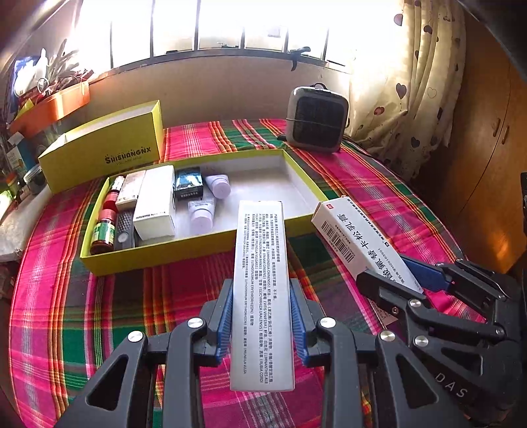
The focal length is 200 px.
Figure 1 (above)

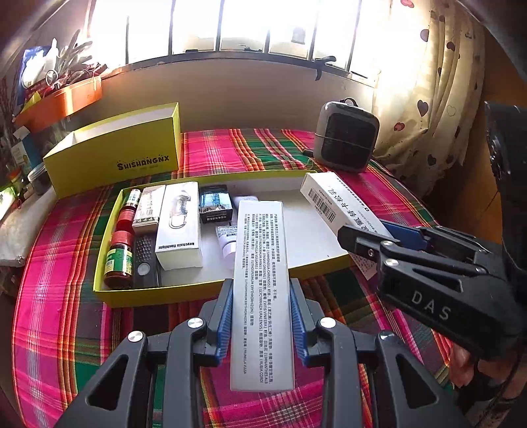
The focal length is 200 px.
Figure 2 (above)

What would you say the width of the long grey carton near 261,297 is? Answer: I'd put it at 3.0 cm.
